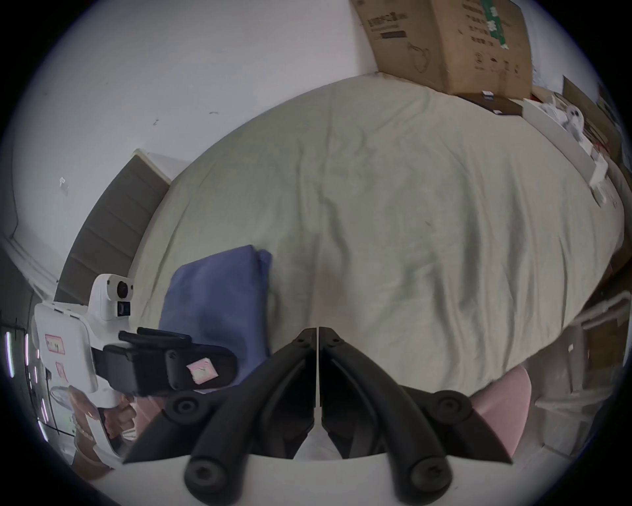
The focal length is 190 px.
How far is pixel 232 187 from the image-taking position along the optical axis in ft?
1.379

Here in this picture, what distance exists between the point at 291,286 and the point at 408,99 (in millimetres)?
558

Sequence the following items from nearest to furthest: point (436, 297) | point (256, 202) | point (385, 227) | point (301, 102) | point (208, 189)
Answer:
point (436, 297) → point (385, 227) → point (256, 202) → point (208, 189) → point (301, 102)

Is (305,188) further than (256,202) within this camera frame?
No

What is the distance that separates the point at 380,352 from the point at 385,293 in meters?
0.059

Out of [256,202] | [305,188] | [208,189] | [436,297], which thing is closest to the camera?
[436,297]

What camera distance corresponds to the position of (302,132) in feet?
1.409

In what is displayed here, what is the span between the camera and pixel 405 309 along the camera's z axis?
16.1cm

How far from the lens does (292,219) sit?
272 millimetres

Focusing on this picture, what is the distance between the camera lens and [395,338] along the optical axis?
152 mm

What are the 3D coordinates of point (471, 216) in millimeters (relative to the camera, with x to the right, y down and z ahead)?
(186, -44, 171)

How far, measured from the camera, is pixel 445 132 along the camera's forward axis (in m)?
0.249

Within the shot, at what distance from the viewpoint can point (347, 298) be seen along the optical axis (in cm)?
18.8

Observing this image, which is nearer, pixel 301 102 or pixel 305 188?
pixel 305 188

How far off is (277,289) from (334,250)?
8.4 cm

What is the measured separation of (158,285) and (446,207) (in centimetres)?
62.2

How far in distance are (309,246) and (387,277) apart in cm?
10.3

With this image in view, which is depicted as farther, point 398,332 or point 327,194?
point 327,194

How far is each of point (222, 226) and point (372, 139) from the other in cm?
34.5

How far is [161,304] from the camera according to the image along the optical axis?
1.071 ft

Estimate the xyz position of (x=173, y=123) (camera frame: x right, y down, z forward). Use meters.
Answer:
(-0.841, -0.771, 0.712)

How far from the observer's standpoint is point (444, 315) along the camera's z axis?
14.3 centimetres

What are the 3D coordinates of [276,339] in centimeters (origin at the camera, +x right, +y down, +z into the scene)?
(-4.4, 9.7, 19.4)
